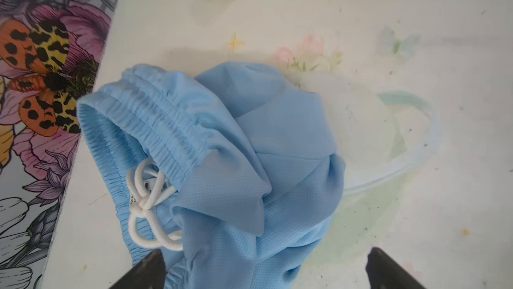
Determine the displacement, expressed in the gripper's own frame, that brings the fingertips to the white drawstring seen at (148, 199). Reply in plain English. The hand-frame displacement from the fingertips to the white drawstring seen at (148, 199) is 9.9 cm to the left, 3.0 cm down and 7.6 cm forward.
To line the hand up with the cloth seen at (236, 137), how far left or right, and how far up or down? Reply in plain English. Move 2.3 cm to the left and 1.8 cm up.
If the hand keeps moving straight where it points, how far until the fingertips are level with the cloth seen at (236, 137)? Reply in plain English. Roughly 8.9 cm ahead of the tips.
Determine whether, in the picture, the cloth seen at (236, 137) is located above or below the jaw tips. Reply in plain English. The cloth seen at (236, 137) appears above the jaw tips in the picture.
